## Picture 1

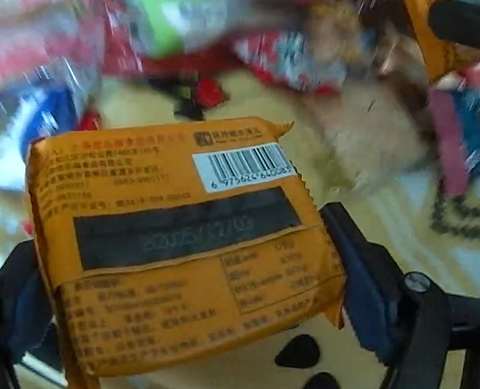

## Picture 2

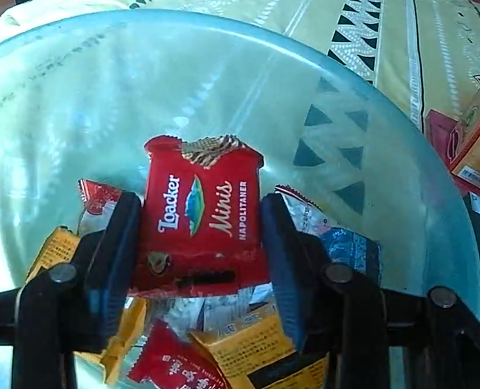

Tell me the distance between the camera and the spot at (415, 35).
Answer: 640 millimetres
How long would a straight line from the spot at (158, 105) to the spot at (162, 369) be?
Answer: 263 millimetres
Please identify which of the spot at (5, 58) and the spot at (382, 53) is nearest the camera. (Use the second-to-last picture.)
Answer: the spot at (5, 58)
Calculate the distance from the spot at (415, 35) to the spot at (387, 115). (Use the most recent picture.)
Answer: 530 millimetres
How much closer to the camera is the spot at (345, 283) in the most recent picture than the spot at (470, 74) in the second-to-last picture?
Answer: 135 millimetres
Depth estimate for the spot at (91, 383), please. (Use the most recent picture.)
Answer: 198 millimetres
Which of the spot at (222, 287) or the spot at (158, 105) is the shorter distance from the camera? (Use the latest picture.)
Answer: the spot at (222, 287)
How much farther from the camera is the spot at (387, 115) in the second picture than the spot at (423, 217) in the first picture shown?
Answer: 84 millimetres
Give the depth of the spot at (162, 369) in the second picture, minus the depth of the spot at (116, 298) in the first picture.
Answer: 108 millimetres
